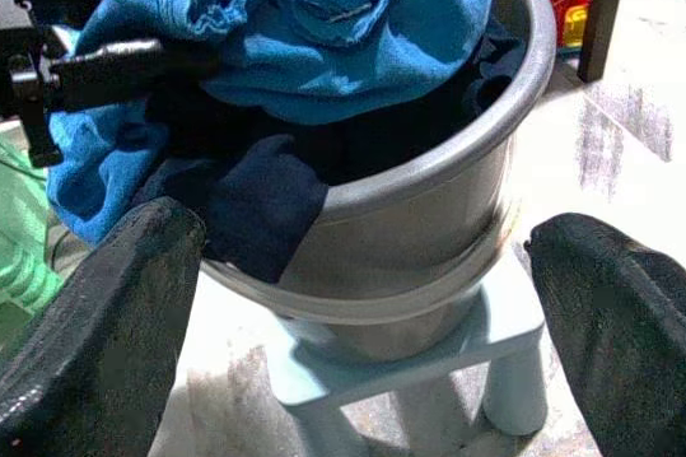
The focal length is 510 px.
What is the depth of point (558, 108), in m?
1.041
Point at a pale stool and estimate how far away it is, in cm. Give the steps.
Pixel: (499, 334)
Edges: (292, 417), (539, 337)
Size in the image = sqrt((539 - 292)^2 + (417 - 337)^2) = 260 px
Physical size ≈ 27.4 cm
Distance from the camera = focal length * physical size / size in the image = 510 * 27.4 / 260 = 53.7 cm
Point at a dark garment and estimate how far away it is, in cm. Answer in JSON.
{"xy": [256, 172], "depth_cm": 25.4}
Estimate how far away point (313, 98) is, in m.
0.265
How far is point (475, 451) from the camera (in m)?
0.695
